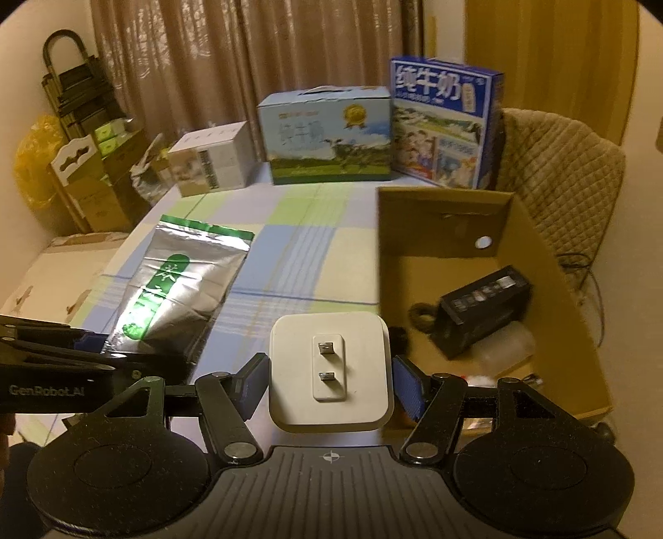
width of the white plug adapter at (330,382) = 5.0 centimetres
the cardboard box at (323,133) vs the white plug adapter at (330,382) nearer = The white plug adapter
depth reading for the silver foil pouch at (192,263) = 17.5 centimetres
